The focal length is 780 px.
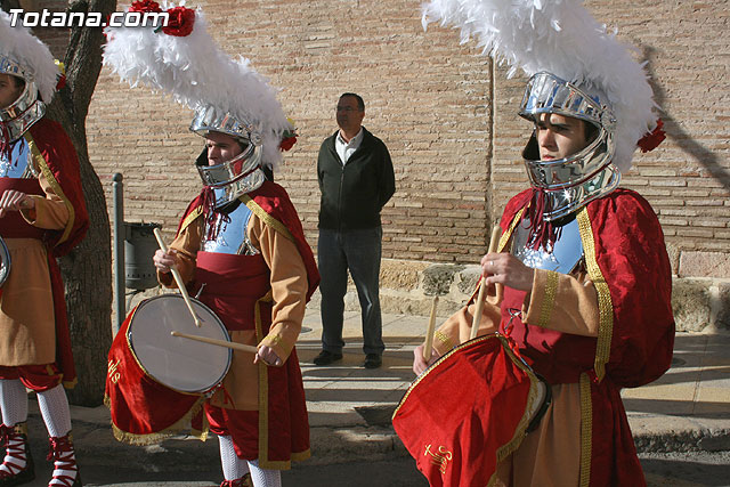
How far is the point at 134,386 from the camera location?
10.1 feet

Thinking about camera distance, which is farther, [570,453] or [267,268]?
[267,268]

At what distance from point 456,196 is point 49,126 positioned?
4.69m

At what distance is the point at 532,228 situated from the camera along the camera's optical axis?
102 inches

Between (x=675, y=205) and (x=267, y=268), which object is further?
(x=675, y=205)

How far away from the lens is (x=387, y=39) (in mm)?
7977

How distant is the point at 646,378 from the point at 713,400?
3251 mm

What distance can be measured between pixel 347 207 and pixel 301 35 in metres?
3.09

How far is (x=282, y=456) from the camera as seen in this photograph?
313 centimetres

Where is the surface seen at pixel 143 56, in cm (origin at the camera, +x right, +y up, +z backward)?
(-91, 77, -321)

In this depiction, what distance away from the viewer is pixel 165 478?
169 inches

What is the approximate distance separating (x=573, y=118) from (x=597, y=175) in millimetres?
196

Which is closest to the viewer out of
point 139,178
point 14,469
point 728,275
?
point 14,469

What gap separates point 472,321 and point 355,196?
11.5ft

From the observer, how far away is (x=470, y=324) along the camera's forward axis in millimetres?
2730

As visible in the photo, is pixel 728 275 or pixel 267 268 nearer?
pixel 267 268

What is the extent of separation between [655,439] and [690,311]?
110 inches

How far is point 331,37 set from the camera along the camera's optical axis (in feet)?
27.1

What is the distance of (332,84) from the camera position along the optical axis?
27.2 ft

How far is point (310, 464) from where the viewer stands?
4465 millimetres

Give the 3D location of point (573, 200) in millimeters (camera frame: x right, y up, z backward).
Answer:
(659, 137, -2467)

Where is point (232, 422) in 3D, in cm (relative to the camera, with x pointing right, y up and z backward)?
(-54, -72, -315)

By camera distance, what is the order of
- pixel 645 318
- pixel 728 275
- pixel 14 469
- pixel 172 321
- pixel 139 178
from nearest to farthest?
pixel 645 318
pixel 172 321
pixel 14 469
pixel 728 275
pixel 139 178
